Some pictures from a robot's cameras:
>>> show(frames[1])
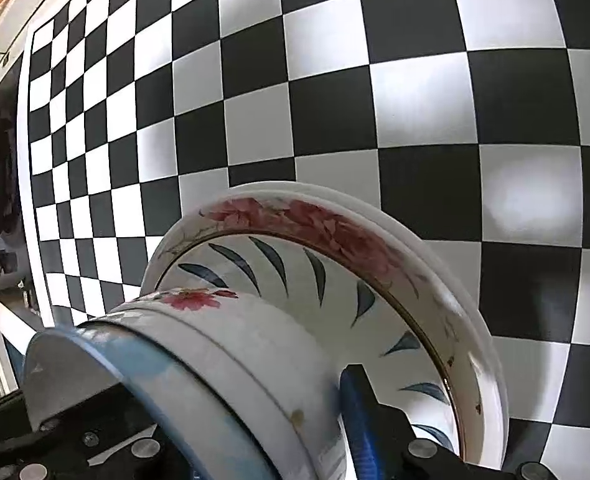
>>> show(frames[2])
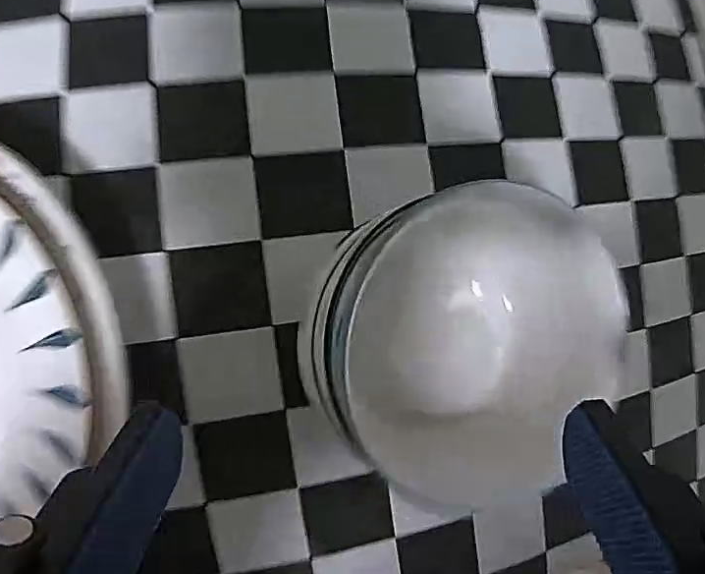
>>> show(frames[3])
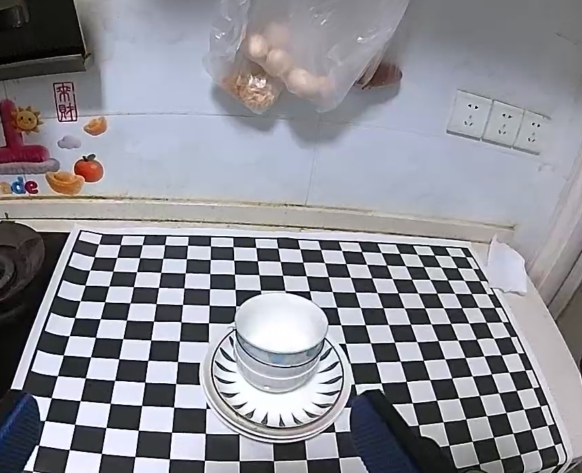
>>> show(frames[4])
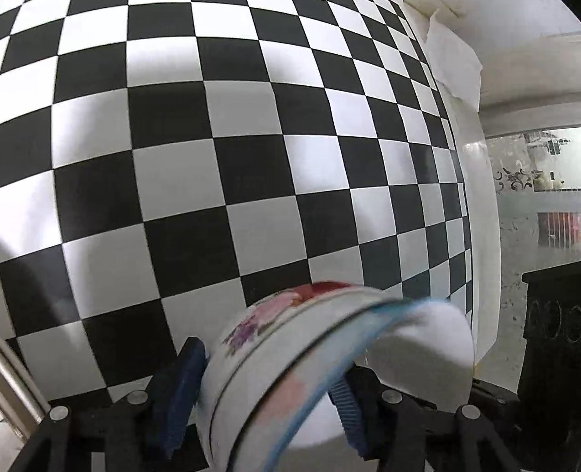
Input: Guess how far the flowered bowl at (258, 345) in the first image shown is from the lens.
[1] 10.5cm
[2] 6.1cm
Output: 1
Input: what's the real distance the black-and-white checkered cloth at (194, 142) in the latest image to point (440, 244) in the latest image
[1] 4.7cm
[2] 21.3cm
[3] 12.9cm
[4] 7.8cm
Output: 2
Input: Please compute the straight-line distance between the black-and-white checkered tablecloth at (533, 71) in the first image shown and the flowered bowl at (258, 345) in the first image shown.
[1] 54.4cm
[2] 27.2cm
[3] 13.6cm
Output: 3
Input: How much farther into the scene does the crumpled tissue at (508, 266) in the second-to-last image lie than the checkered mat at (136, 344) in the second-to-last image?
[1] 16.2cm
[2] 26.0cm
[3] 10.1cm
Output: 2
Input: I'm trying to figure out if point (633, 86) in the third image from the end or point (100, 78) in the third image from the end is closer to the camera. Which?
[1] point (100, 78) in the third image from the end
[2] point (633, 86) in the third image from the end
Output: 1
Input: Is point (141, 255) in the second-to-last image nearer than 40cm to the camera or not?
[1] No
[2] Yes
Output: 1
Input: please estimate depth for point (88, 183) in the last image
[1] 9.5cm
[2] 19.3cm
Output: 1
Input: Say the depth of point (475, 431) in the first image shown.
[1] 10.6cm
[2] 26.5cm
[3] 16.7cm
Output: 1
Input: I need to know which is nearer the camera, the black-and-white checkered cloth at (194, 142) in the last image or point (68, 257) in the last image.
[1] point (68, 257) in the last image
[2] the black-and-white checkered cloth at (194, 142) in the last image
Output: 1
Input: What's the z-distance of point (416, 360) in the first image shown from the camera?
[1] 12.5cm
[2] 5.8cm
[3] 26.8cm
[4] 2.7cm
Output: 1
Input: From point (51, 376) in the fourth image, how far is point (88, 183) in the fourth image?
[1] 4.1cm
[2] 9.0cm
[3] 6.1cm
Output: 2
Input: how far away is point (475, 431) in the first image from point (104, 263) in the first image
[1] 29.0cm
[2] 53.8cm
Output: 1
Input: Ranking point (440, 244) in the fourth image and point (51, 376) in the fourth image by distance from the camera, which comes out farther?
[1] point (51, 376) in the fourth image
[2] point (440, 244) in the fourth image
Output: 2
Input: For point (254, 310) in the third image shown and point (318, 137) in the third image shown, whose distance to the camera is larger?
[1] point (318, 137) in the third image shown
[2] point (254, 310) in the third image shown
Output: 1
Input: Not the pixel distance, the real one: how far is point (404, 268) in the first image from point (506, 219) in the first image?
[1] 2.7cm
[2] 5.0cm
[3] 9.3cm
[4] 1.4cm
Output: 2
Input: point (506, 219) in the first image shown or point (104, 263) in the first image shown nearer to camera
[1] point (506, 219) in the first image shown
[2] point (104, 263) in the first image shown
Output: 1
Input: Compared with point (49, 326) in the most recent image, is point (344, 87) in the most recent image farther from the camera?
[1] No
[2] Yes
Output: 2
